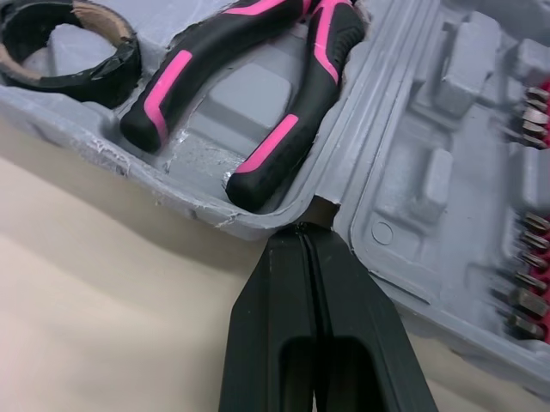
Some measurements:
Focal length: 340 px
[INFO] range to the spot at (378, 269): 8.6 centimeters.
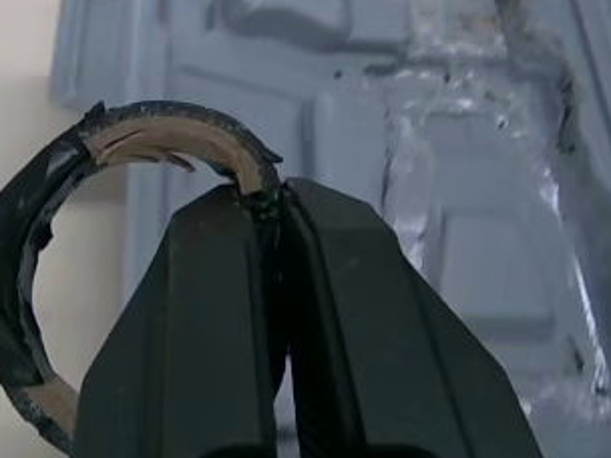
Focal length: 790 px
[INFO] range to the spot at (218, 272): 7.4 centimeters.
